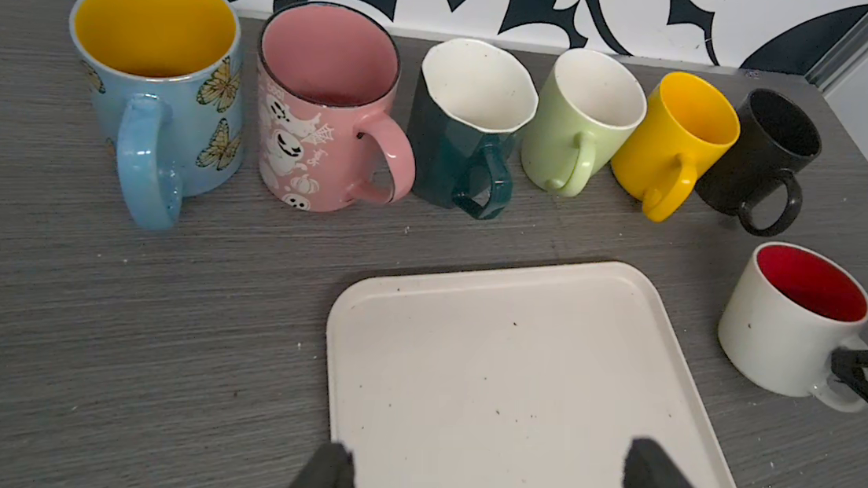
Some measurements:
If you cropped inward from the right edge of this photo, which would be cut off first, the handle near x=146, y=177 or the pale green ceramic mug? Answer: The pale green ceramic mug
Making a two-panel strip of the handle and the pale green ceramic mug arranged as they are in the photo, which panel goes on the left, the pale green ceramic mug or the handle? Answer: The handle
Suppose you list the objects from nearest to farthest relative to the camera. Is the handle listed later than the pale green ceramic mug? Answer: No
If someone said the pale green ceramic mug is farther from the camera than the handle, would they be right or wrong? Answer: Right
